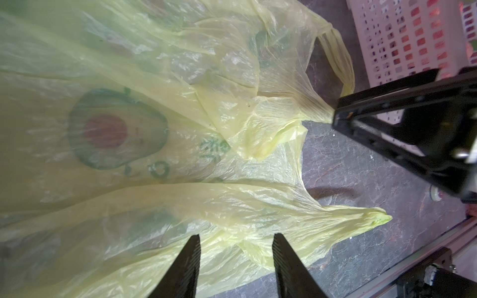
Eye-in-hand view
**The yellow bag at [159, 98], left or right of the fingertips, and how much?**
left: 6.3 centimeters

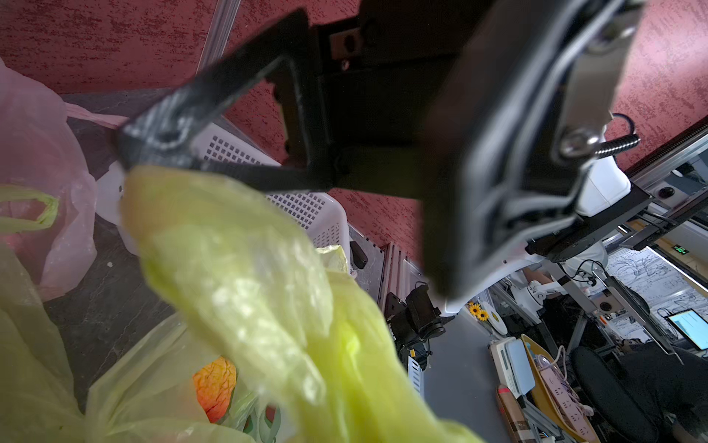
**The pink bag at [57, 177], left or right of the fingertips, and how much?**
left: 28.2 centimeters

